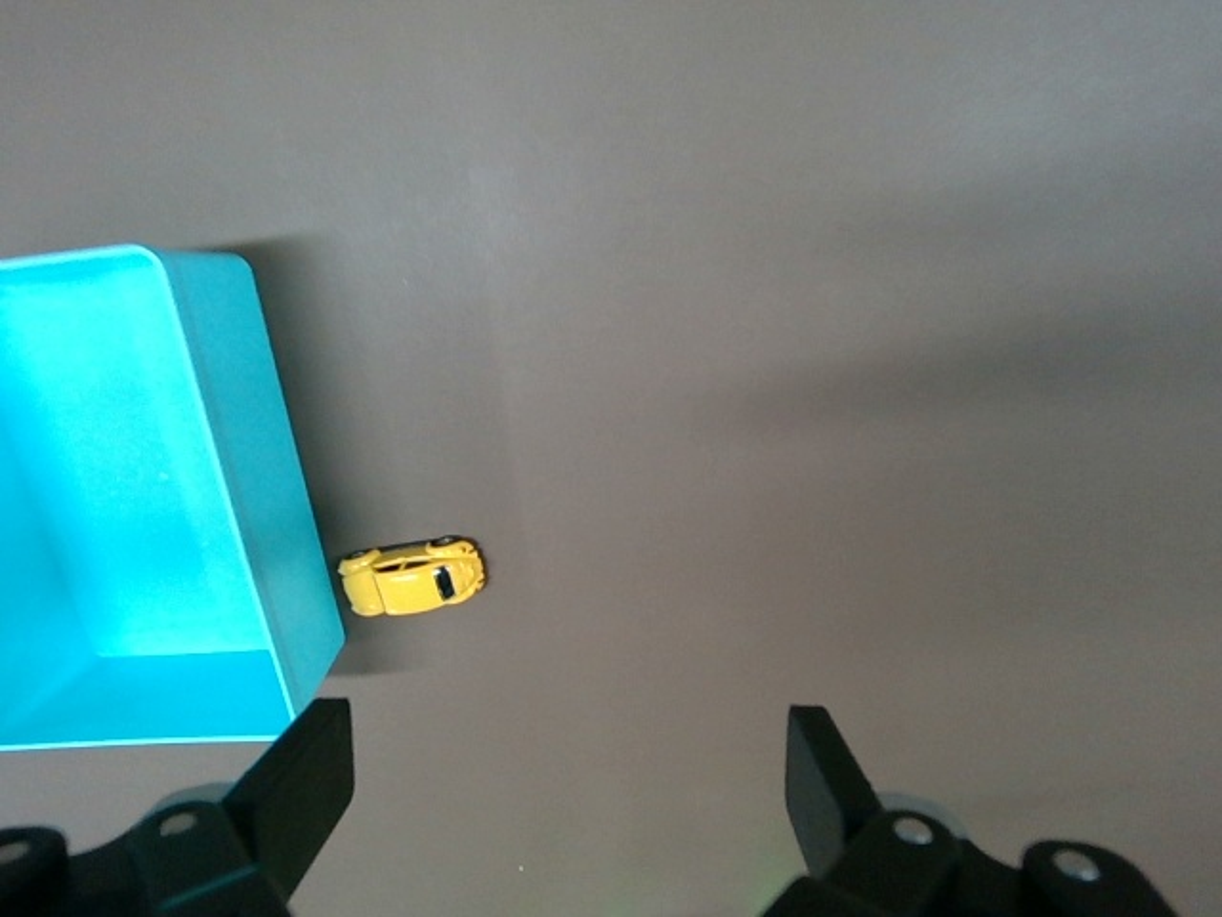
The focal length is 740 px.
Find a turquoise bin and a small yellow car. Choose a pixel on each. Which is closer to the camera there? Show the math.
Turquoise bin: at (172, 616), depth ≈ 58.8 cm
Small yellow car: at (413, 577), depth ≈ 52.0 cm
Depths: 52.0 < 58.8
Answer: small yellow car
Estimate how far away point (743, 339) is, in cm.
47.6
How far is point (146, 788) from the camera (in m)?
0.65
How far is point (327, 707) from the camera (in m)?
0.14
